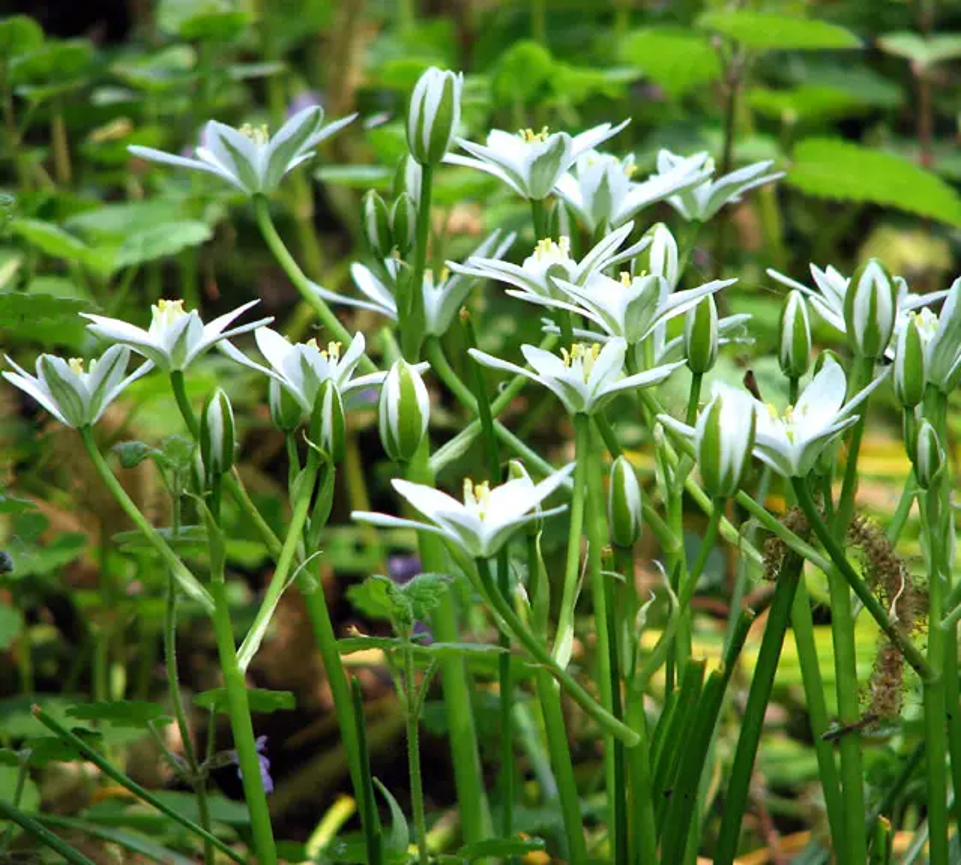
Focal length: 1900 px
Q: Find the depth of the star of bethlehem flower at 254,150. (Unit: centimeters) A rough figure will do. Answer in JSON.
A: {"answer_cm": 36}
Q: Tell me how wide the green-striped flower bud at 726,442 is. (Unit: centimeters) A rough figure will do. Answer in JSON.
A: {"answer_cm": 1}
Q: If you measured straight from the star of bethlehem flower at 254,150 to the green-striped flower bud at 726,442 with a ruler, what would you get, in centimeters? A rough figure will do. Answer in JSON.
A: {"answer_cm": 12}
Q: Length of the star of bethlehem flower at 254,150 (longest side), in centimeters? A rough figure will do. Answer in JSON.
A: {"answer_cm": 4}
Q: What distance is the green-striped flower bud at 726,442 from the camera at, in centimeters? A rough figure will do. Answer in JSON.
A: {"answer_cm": 29}
